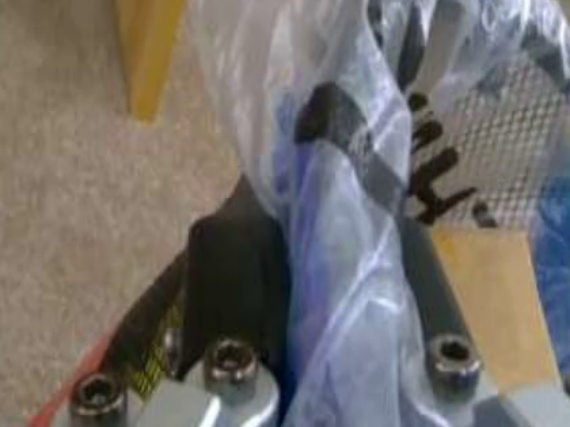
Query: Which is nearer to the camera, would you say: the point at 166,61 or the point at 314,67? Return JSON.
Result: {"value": "point at 314,67"}
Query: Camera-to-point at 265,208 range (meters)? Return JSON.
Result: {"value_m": 0.127}
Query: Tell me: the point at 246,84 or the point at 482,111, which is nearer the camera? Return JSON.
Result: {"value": "point at 246,84"}
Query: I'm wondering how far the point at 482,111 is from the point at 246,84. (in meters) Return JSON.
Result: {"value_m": 0.090}
